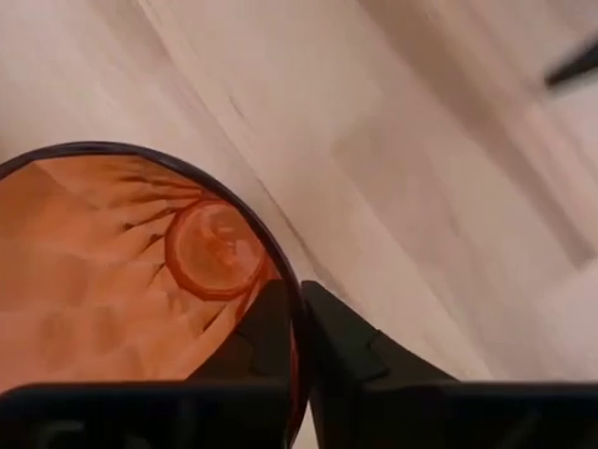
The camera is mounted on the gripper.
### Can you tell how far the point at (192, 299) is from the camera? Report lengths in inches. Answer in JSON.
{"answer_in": 5.4}

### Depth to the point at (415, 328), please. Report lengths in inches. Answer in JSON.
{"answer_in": 11.3}

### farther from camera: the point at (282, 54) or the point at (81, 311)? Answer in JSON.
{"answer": "point at (282, 54)"}

